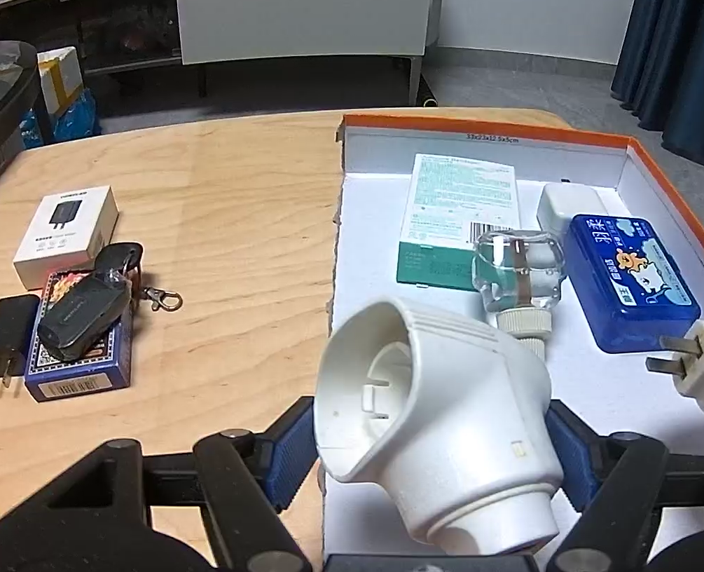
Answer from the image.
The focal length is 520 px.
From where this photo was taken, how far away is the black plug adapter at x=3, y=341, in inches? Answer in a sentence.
The black plug adapter at x=3, y=341 lies at roughly 9.8 inches from the camera.
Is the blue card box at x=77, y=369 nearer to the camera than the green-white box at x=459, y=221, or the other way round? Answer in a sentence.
In this photo, of the green-white box at x=459, y=221 and the blue card box at x=77, y=369, the one closer to the camera is the blue card box.
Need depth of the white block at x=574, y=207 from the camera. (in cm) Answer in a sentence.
The distance from the camera to the white block at x=574, y=207 is 31.8 centimeters.
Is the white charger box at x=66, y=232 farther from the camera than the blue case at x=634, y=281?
Yes
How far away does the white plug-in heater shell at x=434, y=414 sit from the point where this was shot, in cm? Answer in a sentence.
From the viewpoint of this photo, the white plug-in heater shell at x=434, y=414 is 10.6 centimeters away.
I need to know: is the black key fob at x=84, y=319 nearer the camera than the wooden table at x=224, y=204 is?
Yes
